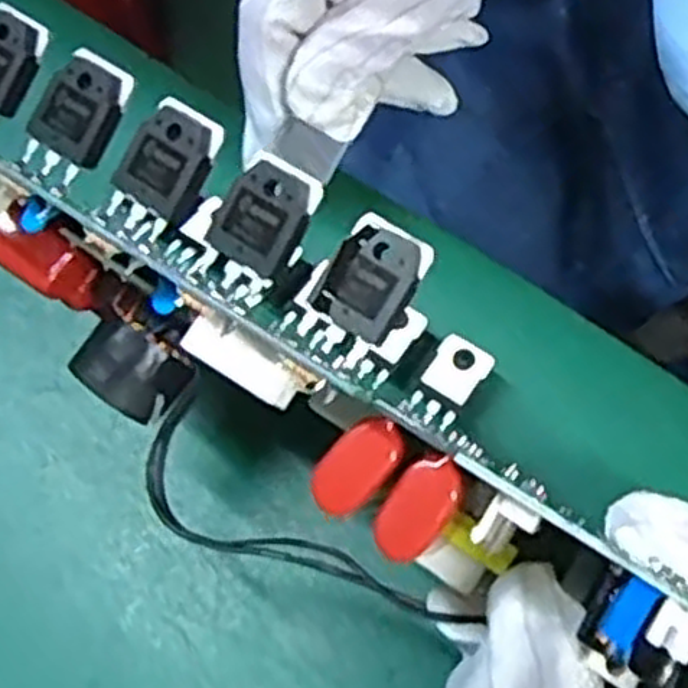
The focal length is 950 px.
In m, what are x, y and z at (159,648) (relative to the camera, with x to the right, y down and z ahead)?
(-0.048, 0.080, 0.271)

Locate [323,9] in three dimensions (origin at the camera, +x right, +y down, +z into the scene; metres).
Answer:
(-0.006, -0.100, 0.275)

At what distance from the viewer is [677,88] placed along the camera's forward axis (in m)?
0.318

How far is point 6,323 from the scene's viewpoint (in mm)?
310

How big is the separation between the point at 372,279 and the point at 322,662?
0.444ft

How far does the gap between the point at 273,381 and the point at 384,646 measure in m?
0.110

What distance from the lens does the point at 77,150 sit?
0.186m

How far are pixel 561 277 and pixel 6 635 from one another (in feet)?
0.906

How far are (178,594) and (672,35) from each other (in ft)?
0.771

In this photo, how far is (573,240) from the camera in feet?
1.444

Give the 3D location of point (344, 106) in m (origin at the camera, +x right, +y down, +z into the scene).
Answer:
(0.000, -0.072, 0.280)

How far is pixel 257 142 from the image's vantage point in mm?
293

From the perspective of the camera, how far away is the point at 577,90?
460mm

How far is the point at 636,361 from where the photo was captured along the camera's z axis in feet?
0.940

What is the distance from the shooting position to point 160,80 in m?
0.346

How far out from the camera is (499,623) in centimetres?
18.1

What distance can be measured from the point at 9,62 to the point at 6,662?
16.2 cm
